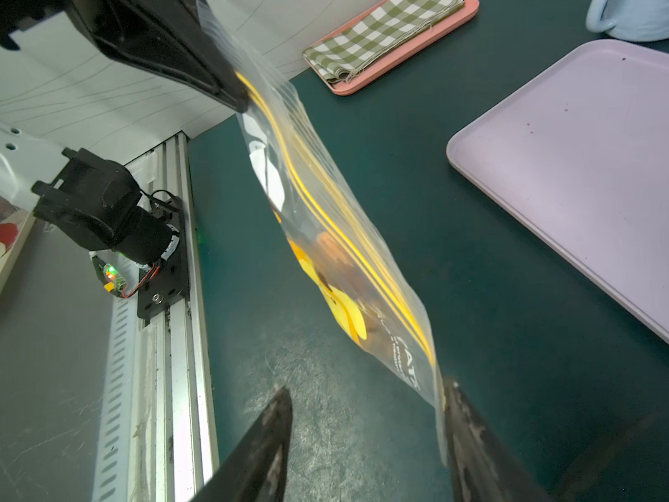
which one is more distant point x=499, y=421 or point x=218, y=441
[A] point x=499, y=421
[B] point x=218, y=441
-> [B] point x=218, y=441
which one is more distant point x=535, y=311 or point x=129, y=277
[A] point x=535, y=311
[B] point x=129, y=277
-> [B] point x=129, y=277
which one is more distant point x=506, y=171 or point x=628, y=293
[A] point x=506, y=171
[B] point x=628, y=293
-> [A] point x=506, y=171
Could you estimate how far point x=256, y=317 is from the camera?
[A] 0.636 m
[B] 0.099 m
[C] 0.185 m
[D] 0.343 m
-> [D] 0.343 m
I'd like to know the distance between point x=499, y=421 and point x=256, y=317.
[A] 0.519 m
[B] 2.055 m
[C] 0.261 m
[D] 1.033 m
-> [C] 0.261 m
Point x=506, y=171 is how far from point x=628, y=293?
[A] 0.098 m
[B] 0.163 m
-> [B] 0.163 m
